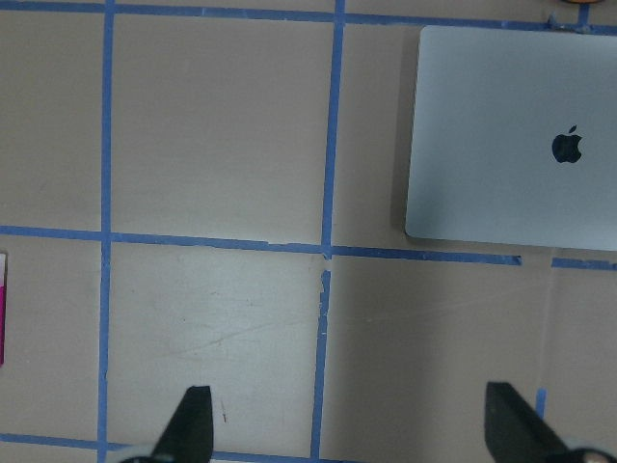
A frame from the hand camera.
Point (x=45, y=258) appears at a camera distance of 495 millimeters.
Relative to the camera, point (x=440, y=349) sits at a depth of 487 millimeters.
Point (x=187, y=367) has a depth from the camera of 499 millimeters.
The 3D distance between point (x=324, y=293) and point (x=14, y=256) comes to 346 millimeters.
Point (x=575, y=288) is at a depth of 475 millimeters.
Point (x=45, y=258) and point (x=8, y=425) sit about 203 millimeters from each other.
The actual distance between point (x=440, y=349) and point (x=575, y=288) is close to 156 millimeters.
